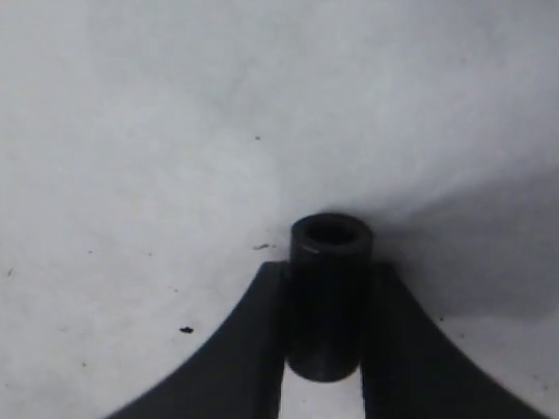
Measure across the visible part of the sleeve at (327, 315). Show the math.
Real span ~ 3.6 cm
Edges: (324, 382), (332, 213)
Span in the image = sqrt((332 - 324)**2 + (382 - 213)**2) = 169 px
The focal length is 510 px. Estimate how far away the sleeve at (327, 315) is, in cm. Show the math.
Depth = focal length * real span / span in the image = 510 * 3.6 / 169 = 10.9 cm
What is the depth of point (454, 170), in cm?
10.2
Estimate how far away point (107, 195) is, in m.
0.13
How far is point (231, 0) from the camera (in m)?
0.10
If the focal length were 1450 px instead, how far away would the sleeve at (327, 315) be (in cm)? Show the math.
Depth = focal length * real span / span in the image = 1450 * 3.6 / 169 = 30.9 cm
